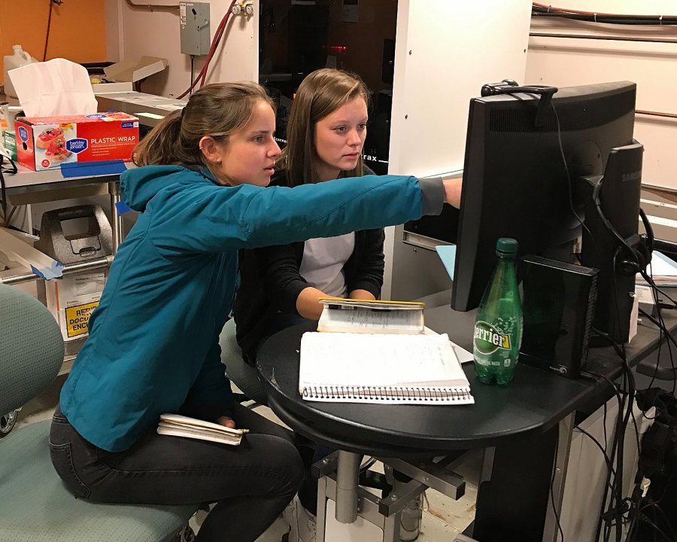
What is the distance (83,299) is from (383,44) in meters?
1.31

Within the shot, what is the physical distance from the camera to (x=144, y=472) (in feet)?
3.94

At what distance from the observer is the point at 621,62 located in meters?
2.32

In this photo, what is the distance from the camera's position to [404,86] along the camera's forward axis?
2.02 m

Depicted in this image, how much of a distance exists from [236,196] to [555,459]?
28.4 inches

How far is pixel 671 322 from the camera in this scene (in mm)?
1356

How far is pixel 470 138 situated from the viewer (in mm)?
983

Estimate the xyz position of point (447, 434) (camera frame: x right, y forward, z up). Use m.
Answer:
(0.14, 0.91, -0.22)

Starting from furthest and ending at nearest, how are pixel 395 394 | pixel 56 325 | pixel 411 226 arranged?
pixel 411 226 → pixel 56 325 → pixel 395 394

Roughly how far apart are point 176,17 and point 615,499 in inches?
120

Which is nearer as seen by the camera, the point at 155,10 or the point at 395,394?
the point at 395,394

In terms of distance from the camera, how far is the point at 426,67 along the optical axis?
2.07 meters

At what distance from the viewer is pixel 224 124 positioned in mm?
1321

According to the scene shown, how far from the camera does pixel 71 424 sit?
4.03 feet

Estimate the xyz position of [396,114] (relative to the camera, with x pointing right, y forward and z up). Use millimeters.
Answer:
(172, 2066, 468)

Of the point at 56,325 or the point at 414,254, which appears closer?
the point at 56,325

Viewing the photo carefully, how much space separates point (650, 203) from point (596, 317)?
1.05 metres

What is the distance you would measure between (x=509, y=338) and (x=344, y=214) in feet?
1.00

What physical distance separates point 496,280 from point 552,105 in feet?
0.91

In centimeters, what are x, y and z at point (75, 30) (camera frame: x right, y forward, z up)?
(-152, 399, 139)

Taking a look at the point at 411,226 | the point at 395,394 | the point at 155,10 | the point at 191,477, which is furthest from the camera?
the point at 155,10

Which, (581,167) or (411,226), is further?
(411,226)

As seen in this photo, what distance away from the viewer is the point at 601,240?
112 centimetres
